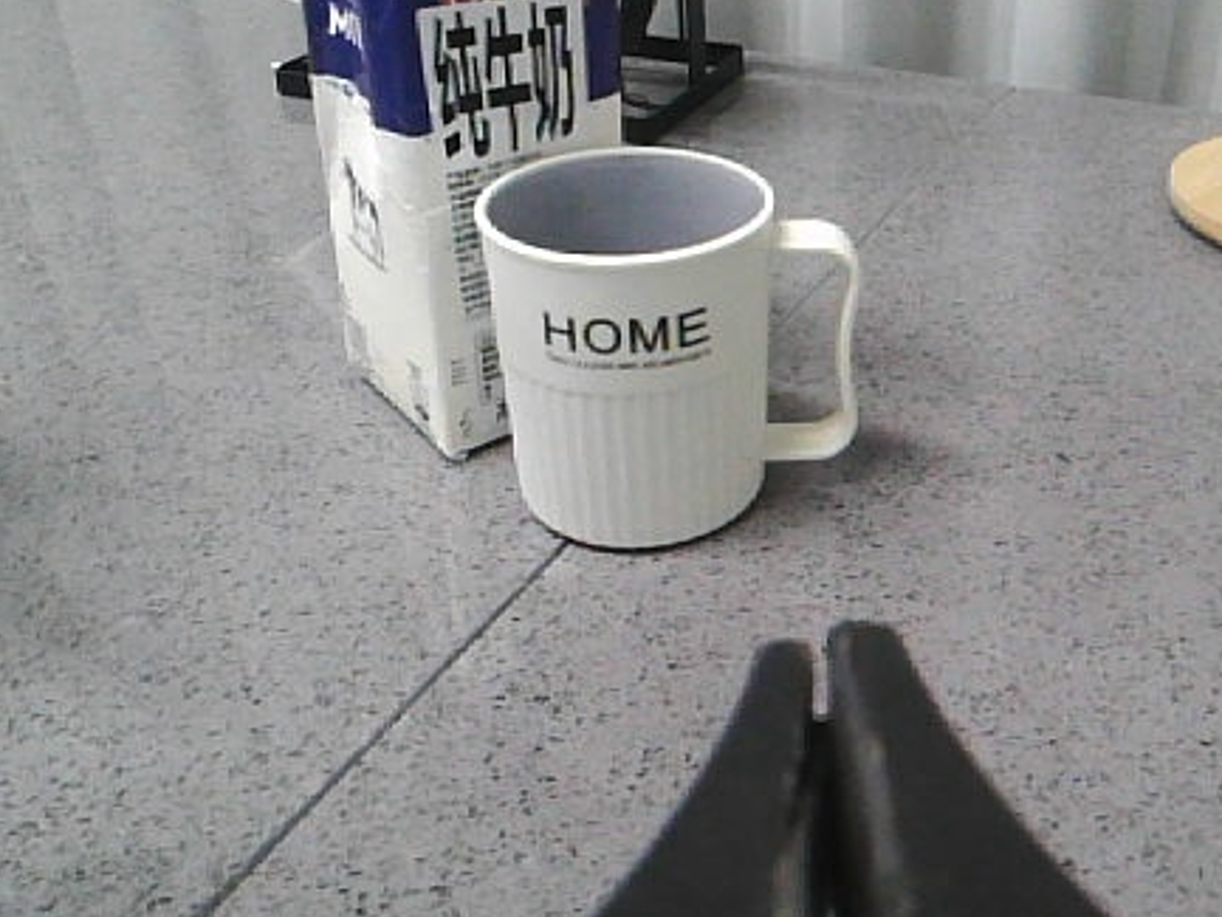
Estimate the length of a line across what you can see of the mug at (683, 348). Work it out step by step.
Real span ≈ 11.6 cm
Edges: (651, 146), (712, 531)
Apparent span = √((712 - 651)² + (531 - 146)²) = 390 px
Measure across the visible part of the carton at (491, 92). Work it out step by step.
Real span ≈ 9.2 cm
Edges: (315, 102), (622, 86)
Apparent span = √((622 - 315)² + (102 - 86)²) = 307 px
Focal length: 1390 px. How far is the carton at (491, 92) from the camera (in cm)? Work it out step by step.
Distance from the camera = focal length · real span / apparent span = 1390 · 9.2 / 307 = 41.7 cm
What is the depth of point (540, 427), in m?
0.390
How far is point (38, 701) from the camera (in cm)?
35.1
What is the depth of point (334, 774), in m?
0.331
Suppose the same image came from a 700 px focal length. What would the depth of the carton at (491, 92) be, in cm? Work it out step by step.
Distance from the camera = focal length · real span / apparent span = 700 · 9.2 / 307 = 21.0 cm
